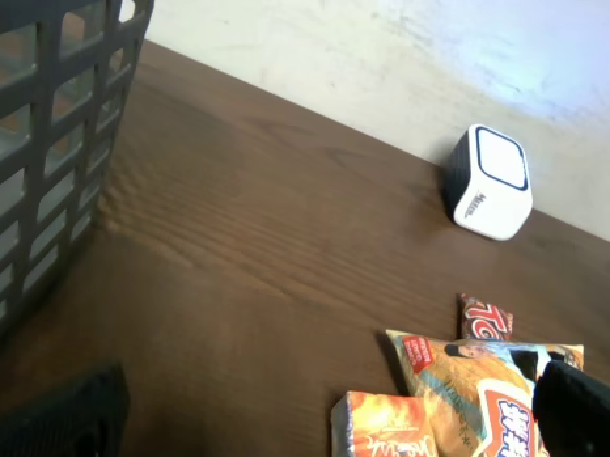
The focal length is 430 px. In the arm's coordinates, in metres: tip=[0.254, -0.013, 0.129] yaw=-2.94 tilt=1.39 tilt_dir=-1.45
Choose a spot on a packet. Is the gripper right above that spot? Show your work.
Packet: pixel (381, 431)
Going straight down, the gripper lands: below the picture
Error right in the picture ≈ 0.082 m
Error up in the picture ≈ 0.060 m
Picture right, in the arm's axes = (cos(yaw), sin(yaw)) = (cos(-2.94), sin(-2.94)) = (-0.980, -0.200)
Picture up, in the arm's axes = (-sin(yaw), cos(yaw)) = (0.200, -0.980)
Move = error right × picture right + error up × picture up = 0.082 × (-0.980, -0.200) + 0.060 × (0.200, -0.980) = (-0.068, -0.075) m
Target = tip + move = (0.254, -0.013) + (-0.068, -0.075) = (0.186, -0.088) m
Distance to move = √((-0.068)² + (-0.075)²) = 0.101 m
Lined up (within 0.02 m)? 0.101 ≥ 0.02, so no
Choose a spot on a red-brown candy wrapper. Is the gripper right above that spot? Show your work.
Red-brown candy wrapper: pixel (486, 320)
Going straight down, the gripper lands: below the picture
Error right in the picture ≈ 0.207 m
Error up in the picture ≈ 0.194 m
Picture right, in the arm's axes = (cos(yaw), sin(yaw)) = (cos(-2.94), sin(-2.94)) = (-0.980, -0.200)
Picture up, in the arm's axes = (-sin(yaw), cos(yaw)) = (0.200, -0.980)
Move = error right × picture right + error up × picture up = 0.207 × (-0.980, -0.200) + 0.194 × (0.200, -0.980) = (-0.164, -0.232) m
Target = tip + move = (0.254, -0.013) + (-0.164, -0.232) = (0.090, -0.245) m
Distance to move = √((-0.164)² + (-0.232)²) = 0.284 m
Lined up (within 0.02 m)? 0.284 ≥ 0.02, so no
